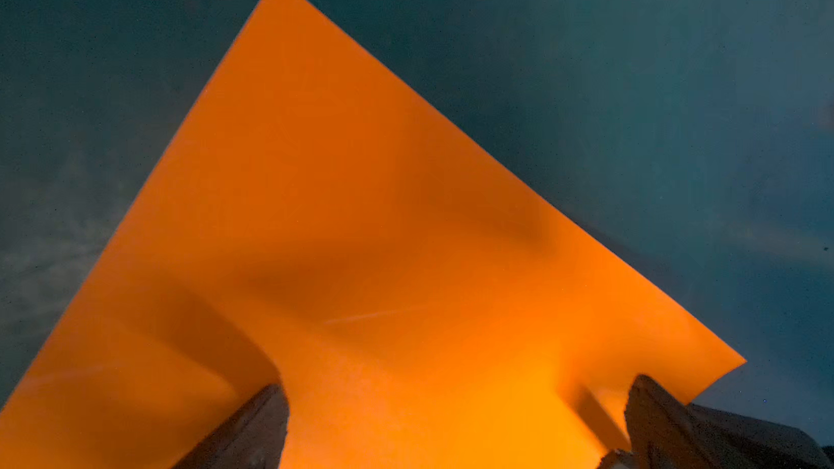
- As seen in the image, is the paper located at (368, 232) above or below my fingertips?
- In the image, the paper located at (368, 232) is above the fingertips.
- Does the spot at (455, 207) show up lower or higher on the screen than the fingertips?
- In the camera image, the spot at (455, 207) appears higher than the fingertips.
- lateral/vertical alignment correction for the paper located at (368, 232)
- The lateral and vertical move bringing the gripper in line with the paper located at (368, 232) is 2 centimetres left and 3 centimetres up.
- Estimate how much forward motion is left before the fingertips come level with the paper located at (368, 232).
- Only counting the approach direction, the paper located at (368, 232) is forward of the fingertip plane by 2 centimetres.
